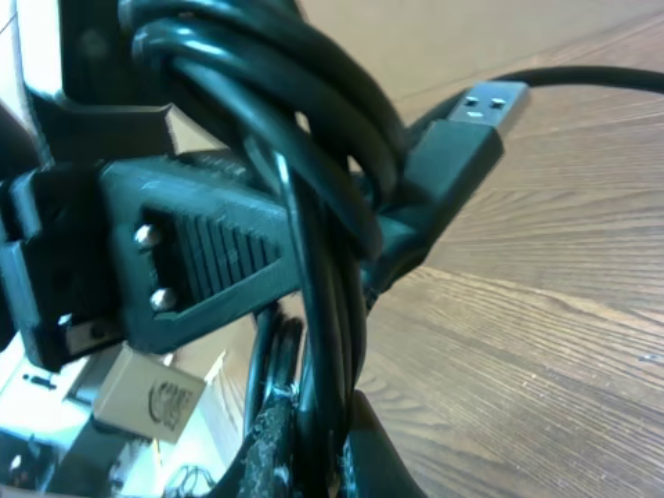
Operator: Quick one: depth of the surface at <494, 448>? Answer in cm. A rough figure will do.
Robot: I'd estimate 40 cm.
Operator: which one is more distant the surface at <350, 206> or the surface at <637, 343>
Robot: The surface at <637, 343> sits farther back.
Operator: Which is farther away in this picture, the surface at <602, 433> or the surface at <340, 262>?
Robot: Looks like the surface at <602, 433>.
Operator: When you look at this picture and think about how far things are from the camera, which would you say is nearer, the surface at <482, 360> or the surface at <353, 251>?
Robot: The closer one is the surface at <353, 251>.
